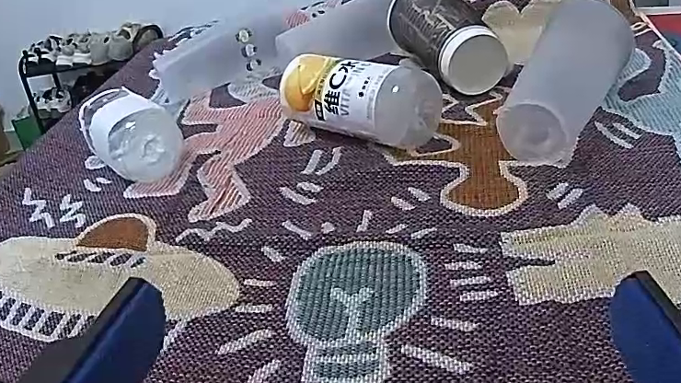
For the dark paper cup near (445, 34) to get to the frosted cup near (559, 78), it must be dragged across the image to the right.
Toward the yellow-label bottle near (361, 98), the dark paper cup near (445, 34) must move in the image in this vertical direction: down.
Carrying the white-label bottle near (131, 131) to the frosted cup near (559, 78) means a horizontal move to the right in the frame.
